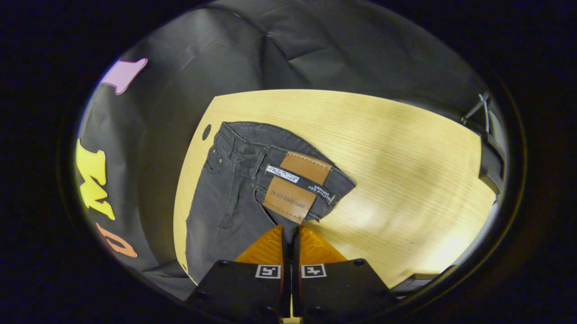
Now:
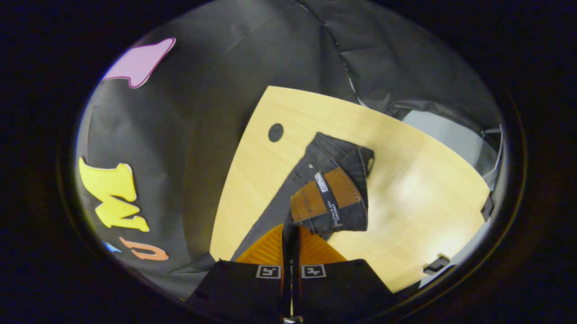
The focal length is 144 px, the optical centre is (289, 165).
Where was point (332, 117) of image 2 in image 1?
[240, 108]
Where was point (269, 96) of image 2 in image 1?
[216, 104]
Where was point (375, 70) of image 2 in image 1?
[326, 74]
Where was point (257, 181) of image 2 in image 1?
[192, 177]
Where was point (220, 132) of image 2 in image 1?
[170, 135]
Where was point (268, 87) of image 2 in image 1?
[215, 97]
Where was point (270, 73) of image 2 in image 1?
[215, 86]
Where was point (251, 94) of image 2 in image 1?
[198, 104]
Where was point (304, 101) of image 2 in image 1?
[229, 102]
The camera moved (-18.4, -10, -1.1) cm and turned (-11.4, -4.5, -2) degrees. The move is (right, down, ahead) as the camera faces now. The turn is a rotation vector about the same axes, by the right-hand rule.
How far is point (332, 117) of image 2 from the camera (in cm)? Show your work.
Same point in image 1: (240, 108)
Lens distortion: too large to triangulate
Depth by eye ≈ 29.4 cm
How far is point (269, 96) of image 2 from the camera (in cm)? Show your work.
Same point in image 1: (216, 104)
Lens distortion: too large to triangulate
Depth by eye ≈ 42.7 cm
